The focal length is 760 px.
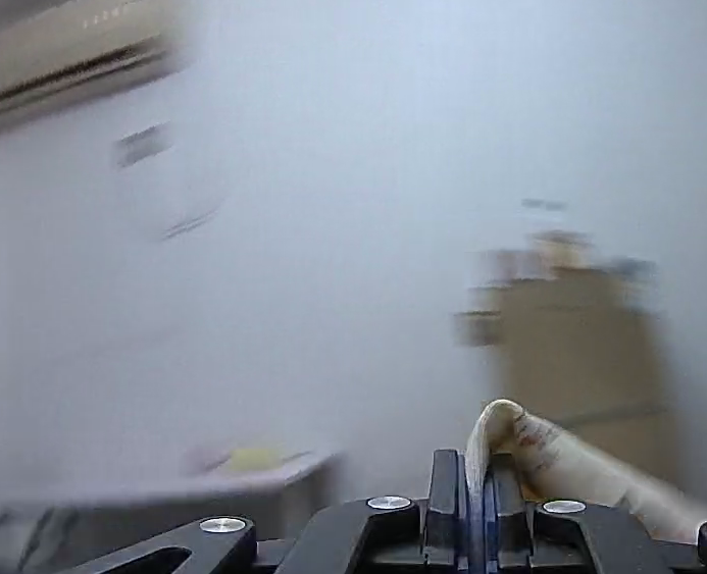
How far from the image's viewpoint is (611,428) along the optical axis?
1.74 meters

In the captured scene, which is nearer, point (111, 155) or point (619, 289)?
point (619, 289)

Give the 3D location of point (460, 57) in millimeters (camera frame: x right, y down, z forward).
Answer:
(325, -727, 2360)

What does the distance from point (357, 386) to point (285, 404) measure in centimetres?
23.5

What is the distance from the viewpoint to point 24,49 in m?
2.67

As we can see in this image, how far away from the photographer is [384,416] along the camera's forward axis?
2272 millimetres

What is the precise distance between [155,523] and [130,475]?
271 mm

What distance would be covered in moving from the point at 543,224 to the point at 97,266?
58.73 inches

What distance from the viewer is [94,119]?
2.67m

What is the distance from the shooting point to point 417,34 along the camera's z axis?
7.893ft

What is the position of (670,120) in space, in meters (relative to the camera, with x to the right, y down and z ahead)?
(0.951, -0.513, 2.172)

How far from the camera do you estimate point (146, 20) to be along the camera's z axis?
8.379ft

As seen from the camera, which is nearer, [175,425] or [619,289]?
[619,289]

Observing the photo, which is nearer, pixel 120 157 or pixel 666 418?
pixel 666 418

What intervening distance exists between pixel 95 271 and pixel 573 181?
1608 mm

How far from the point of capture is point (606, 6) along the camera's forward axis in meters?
2.26

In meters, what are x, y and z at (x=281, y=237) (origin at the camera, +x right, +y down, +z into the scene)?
(-0.229, -0.156, 2.427)

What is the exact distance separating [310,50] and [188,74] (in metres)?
0.45

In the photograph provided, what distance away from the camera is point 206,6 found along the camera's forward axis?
8.580 feet

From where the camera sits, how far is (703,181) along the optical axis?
6.980ft

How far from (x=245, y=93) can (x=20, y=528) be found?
157.9 centimetres
